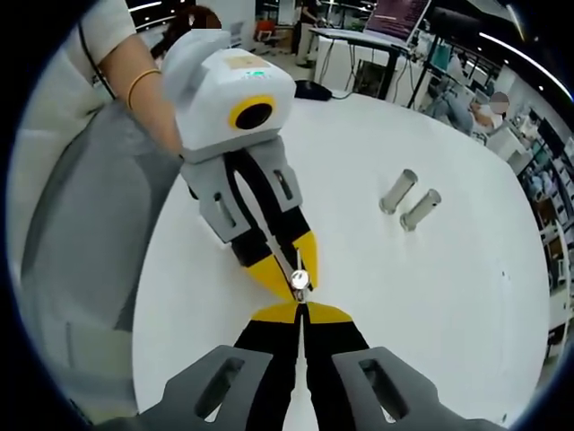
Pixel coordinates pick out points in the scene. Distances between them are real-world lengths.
The distance of point x=211, y=347 from point x=271, y=56 is about 4664 mm.
Point x=440, y=214 appears at a camera distance of 235 mm.
The 3D distance between point x=352, y=121 and point x=226, y=103 comes to 325 mm.
Point x=440, y=214 and point x=228, y=293 sit about 310 mm from each other.
Comparing point x=352, y=121 and point x=228, y=293, the smaller distance from the camera belongs to point x=228, y=293.
Along the camera's viewing axis, point x=226, y=103 is 74 mm out.
